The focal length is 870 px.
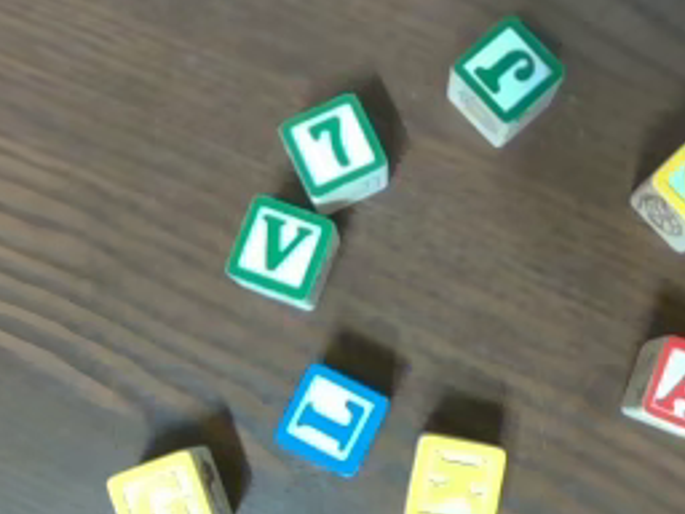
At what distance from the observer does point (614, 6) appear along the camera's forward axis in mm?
344

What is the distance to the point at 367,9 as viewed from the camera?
350 mm

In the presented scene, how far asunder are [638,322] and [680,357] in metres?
0.034

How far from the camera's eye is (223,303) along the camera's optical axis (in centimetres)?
33.4

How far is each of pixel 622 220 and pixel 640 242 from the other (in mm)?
11

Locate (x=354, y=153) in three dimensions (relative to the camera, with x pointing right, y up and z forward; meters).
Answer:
(0.005, 0.035, 0.309)

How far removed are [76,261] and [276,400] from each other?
9.3 centimetres

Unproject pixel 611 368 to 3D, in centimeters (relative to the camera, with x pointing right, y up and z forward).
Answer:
(10.2, -4.2, 32.0)

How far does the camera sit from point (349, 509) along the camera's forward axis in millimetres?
318

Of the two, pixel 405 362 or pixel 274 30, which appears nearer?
pixel 405 362

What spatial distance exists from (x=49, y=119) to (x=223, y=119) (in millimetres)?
67

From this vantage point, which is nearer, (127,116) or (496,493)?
(496,493)

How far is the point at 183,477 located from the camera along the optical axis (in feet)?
0.965

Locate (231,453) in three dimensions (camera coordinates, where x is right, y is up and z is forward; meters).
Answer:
(-0.041, -0.074, 0.325)

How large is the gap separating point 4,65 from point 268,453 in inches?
7.19

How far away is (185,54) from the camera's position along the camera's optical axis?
13.86 inches

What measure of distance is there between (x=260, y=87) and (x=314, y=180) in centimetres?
5.9

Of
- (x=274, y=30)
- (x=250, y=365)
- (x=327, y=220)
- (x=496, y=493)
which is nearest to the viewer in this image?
(x=496, y=493)

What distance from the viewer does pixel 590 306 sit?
325 millimetres

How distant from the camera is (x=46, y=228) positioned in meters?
0.344

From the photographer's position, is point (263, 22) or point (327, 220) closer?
point (327, 220)

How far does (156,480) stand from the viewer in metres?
0.295

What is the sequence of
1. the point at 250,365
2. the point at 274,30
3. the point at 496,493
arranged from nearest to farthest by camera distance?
1. the point at 496,493
2. the point at 250,365
3. the point at 274,30
